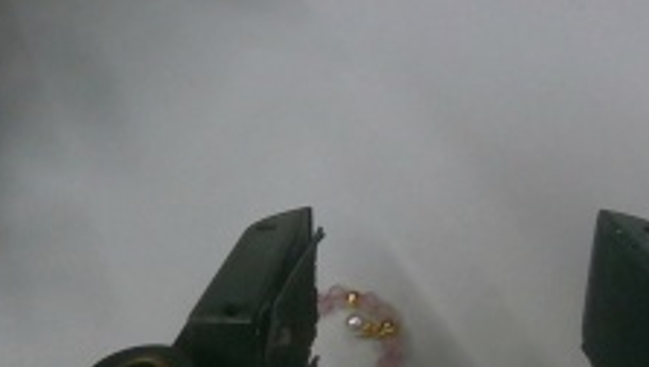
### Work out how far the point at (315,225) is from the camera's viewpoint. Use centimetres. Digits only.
14.8

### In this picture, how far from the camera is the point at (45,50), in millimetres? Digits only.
206

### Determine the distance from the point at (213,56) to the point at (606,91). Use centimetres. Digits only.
10.8

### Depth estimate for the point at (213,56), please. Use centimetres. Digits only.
18.9

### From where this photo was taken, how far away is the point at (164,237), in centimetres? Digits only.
15.6

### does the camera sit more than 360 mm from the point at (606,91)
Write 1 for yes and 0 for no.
0

